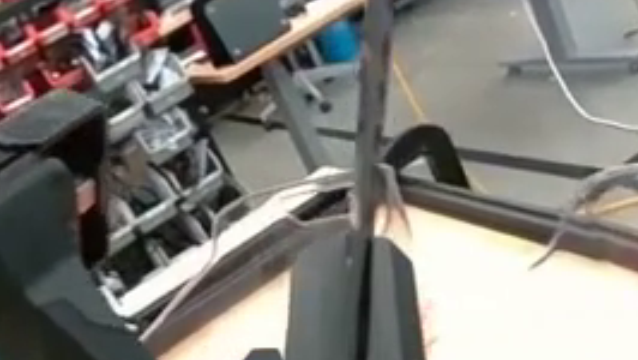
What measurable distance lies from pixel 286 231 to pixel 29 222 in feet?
2.009

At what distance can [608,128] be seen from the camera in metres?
2.572

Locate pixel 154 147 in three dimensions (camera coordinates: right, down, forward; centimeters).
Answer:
(-49.8, -9.6, 229.8)

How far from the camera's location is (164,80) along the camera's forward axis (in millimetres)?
2230

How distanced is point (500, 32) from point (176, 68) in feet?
7.101

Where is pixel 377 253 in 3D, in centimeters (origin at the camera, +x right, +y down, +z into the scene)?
(0.7, 0.9, 9.3)

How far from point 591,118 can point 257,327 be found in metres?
2.234

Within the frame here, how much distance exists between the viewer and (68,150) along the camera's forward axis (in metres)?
0.189

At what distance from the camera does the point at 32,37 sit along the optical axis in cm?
205.2

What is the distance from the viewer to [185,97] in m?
2.278

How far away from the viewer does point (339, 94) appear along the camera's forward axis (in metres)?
3.832

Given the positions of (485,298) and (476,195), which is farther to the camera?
(476,195)

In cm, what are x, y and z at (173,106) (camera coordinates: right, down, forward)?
(-43.4, -21.4, 227.5)

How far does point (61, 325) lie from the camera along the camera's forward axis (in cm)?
15.3

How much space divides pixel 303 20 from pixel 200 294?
1.823m

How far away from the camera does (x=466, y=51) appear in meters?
3.936

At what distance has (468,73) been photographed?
11.920 feet

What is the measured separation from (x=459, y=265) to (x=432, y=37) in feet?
12.857

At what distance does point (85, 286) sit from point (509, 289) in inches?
17.55
